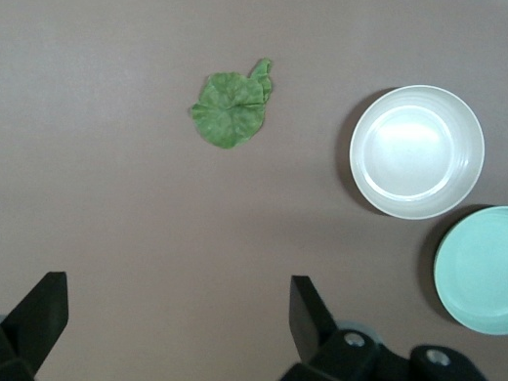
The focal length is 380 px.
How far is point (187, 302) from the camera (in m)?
0.595
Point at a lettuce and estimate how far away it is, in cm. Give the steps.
Pixel: (231, 104)
Edges: (193, 120), (270, 95)
Span in the image = √((270 − 193)² + (120 − 95)²) = 81 px
True span ≈ 12.2 cm
Distance = focal length × true span ÷ span in the image = 380 × 12.2 ÷ 81 = 57.2 cm
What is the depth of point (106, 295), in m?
0.595
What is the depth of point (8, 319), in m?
0.116
